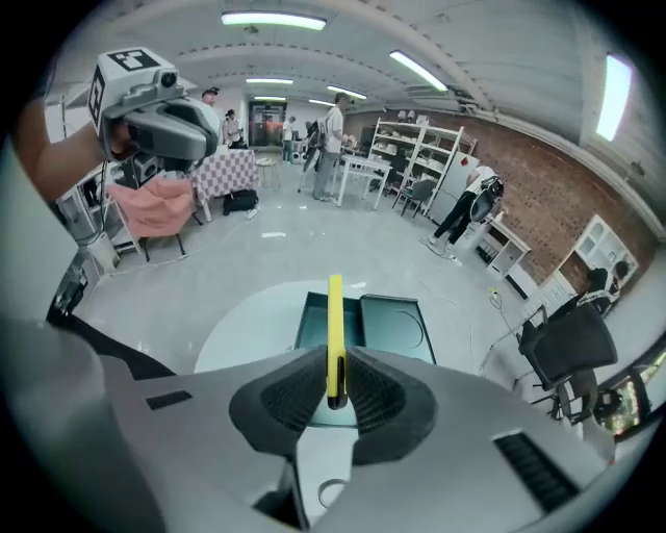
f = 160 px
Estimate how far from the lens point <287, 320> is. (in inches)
about 14.2 in

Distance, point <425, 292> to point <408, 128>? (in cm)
about 485.4 cm

